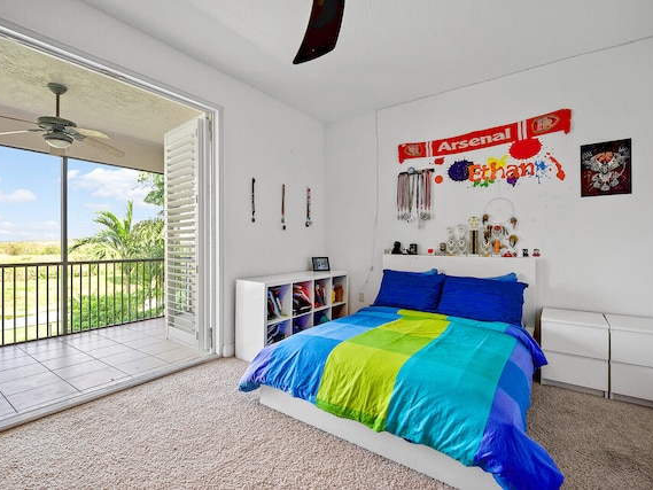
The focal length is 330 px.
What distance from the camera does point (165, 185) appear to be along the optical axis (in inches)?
141

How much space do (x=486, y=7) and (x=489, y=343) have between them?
225cm

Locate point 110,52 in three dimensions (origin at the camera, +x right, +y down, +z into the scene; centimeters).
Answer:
(-154, -137, 227)

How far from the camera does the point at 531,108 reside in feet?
10.0

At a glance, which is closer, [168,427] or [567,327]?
[168,427]

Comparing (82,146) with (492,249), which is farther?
(82,146)

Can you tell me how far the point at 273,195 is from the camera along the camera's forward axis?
3.63m

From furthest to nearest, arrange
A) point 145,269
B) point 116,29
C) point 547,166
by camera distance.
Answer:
point 145,269 > point 547,166 > point 116,29

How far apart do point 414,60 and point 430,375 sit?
2.62 m

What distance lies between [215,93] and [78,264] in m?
3.05

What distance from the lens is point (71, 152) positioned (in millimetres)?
4154

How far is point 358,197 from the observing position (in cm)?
411

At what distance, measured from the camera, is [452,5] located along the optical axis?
222 cm

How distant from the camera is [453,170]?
3.42m

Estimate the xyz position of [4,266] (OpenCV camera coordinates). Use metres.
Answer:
(-3.66, 0.25, 3.59)

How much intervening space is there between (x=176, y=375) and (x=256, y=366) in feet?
3.28

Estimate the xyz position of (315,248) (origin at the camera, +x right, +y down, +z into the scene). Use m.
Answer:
(-0.16, 0.04, 4.25)

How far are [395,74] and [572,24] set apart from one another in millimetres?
1340

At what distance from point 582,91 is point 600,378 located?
2.32 metres

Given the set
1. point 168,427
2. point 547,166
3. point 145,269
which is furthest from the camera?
point 145,269

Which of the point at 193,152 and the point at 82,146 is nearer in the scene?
the point at 193,152

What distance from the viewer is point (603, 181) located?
275 centimetres

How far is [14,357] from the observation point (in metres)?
3.10
